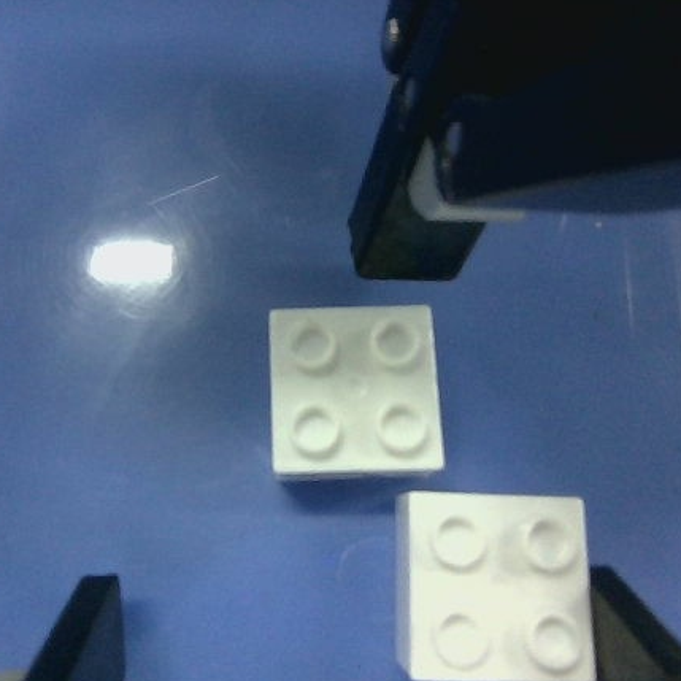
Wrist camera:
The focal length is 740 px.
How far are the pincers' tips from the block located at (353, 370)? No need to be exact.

0.05 m

